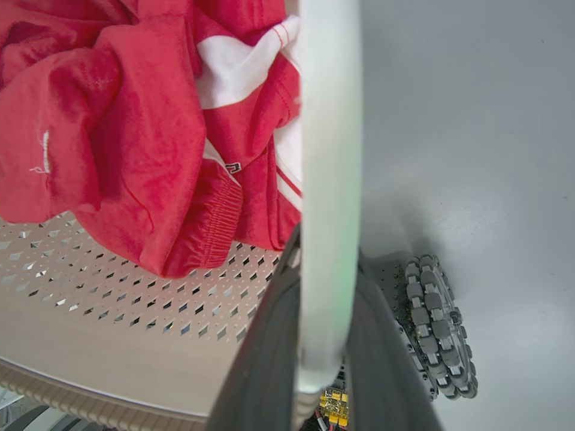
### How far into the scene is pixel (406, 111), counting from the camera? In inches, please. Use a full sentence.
The camera sees pixel (406, 111) at a depth of 12.4 inches.

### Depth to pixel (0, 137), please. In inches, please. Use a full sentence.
In this image, the depth of pixel (0, 137) is roughly 7.7 inches.

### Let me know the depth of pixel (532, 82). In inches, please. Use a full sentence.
From the viewpoint of this photo, pixel (532, 82) is 10.3 inches away.

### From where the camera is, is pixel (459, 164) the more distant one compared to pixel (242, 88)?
Yes

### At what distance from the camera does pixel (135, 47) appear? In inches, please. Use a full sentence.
The camera depth at pixel (135, 47) is 7.7 inches.

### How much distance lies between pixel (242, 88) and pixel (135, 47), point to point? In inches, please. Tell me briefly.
Straight-line distance, pixel (242, 88) to pixel (135, 47): 2.8 inches.

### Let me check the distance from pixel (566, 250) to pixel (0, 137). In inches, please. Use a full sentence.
As the crow flies, pixel (566, 250) to pixel (0, 137) is 21.0 inches.

